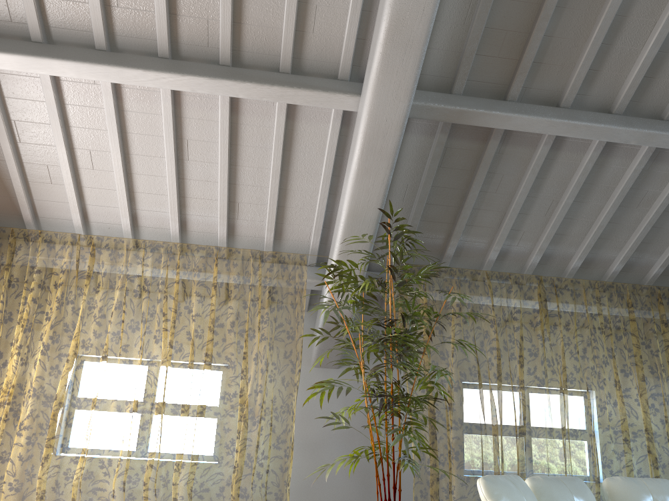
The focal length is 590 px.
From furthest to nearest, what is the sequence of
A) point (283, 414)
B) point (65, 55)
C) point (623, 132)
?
point (283, 414), point (623, 132), point (65, 55)

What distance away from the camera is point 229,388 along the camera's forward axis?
11.9 m

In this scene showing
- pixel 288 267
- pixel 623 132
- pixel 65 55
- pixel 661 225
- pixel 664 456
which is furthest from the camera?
pixel 288 267

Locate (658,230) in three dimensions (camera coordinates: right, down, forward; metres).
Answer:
(3.03, -0.19, 5.54)

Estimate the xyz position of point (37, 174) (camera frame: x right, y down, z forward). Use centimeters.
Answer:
(-250, -64, 497)

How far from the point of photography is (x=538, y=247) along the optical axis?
5598 mm

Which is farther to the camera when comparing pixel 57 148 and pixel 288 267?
pixel 288 267

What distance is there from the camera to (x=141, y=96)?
4466 mm

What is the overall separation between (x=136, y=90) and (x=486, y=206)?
3085mm

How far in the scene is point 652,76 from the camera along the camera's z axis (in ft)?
14.5

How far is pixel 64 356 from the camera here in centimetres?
1306

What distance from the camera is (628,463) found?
1267 centimetres

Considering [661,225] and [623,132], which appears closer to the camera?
[623,132]

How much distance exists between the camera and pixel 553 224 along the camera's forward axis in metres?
5.38

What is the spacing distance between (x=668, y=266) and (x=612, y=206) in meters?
1.23

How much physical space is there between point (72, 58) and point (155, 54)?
0.55 m

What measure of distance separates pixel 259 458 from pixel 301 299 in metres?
3.22

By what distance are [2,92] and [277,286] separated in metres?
7.96

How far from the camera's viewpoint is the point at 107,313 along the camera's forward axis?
13.3 meters

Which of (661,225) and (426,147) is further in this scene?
(661,225)

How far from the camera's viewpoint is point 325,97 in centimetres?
419

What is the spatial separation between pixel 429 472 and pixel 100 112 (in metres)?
8.13

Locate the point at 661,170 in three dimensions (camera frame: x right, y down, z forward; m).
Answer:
(2.79, -0.68, 5.04)
